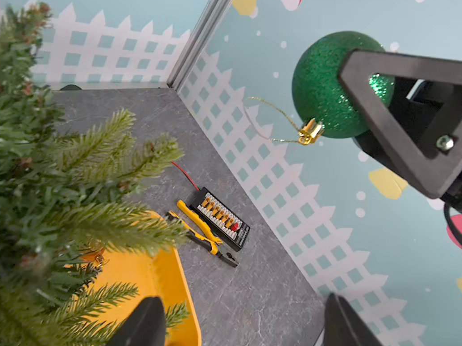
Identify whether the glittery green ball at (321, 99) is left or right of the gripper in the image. right
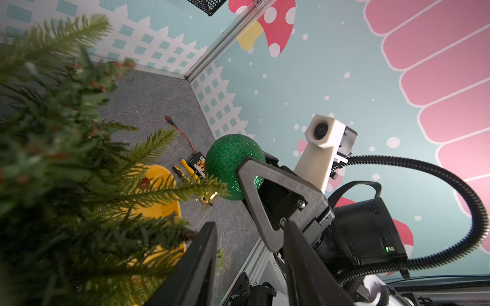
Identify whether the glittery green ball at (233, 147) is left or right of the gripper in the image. left
